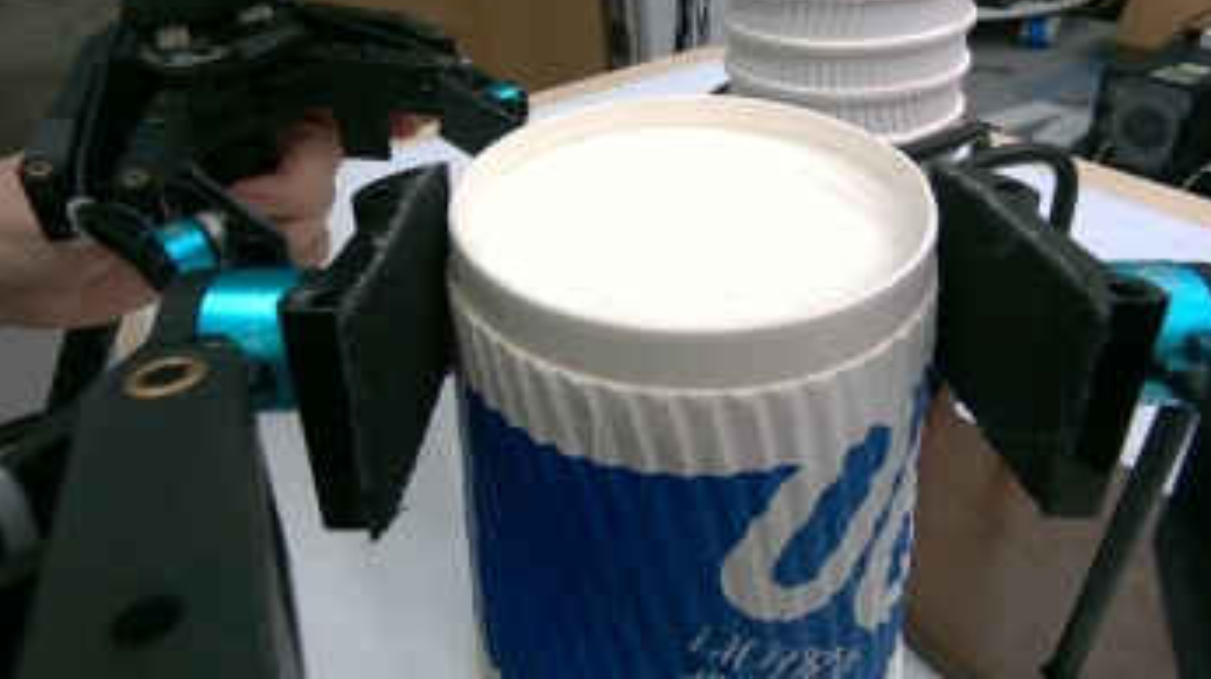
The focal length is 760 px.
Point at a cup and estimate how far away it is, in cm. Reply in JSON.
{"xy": [694, 232], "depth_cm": 8.7}
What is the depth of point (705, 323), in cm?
7.0
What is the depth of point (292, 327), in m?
0.069
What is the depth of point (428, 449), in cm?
31.6
